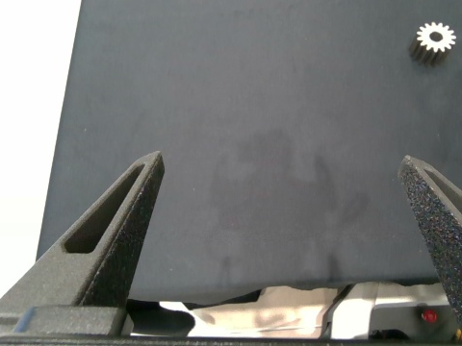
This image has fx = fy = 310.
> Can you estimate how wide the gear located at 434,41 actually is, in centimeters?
3.9 cm or so.
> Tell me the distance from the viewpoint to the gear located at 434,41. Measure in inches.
Its depth is about 13.8 in.
